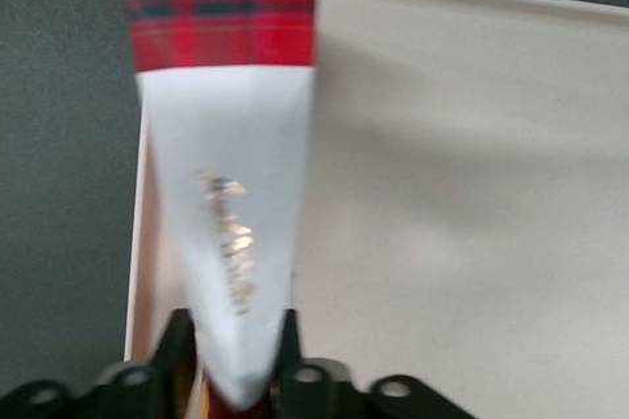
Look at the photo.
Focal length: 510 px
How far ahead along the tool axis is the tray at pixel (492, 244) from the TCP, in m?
0.065
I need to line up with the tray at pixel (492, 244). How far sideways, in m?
right: 0.113
